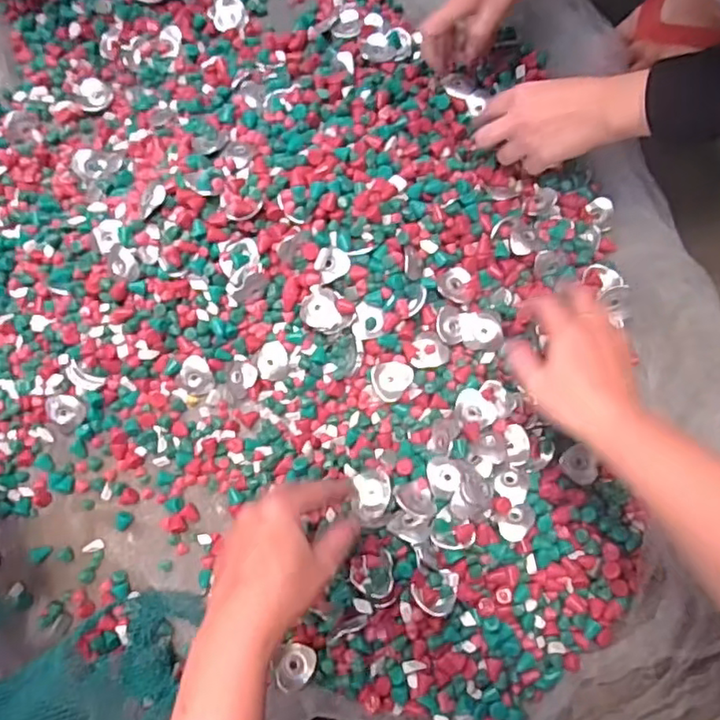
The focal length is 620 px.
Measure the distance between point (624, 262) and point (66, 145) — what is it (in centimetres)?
56.6

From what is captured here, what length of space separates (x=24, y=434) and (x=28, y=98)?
350mm

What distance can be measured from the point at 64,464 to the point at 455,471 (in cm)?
36.3

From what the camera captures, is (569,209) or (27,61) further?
(27,61)

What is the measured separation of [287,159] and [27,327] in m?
0.29

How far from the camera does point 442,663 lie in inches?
19.23

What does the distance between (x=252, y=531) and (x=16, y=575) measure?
30.3 centimetres

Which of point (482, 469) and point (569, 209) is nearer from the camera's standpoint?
point (482, 469)

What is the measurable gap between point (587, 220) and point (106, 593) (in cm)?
56.0

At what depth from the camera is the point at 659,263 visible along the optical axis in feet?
1.83

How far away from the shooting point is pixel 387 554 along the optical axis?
1.583 feet

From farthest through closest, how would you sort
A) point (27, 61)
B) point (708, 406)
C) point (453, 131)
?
point (27, 61), point (453, 131), point (708, 406)

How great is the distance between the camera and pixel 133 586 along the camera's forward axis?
0.54 m

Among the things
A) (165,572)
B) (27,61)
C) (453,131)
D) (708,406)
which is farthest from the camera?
(27,61)

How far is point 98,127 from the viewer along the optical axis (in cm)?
66.4

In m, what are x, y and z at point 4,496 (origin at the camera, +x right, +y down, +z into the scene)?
(-0.319, 0.123, 0.568)

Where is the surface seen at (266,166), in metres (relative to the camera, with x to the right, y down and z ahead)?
(-0.084, -0.176, 0.572)

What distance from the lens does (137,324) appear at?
0.58 meters

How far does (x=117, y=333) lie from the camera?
0.58 m

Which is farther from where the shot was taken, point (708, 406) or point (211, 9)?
point (211, 9)

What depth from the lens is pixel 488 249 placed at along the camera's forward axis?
0.57 metres

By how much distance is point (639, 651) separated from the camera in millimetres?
461

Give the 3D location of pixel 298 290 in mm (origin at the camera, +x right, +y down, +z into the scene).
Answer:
(-54, -62, 559)
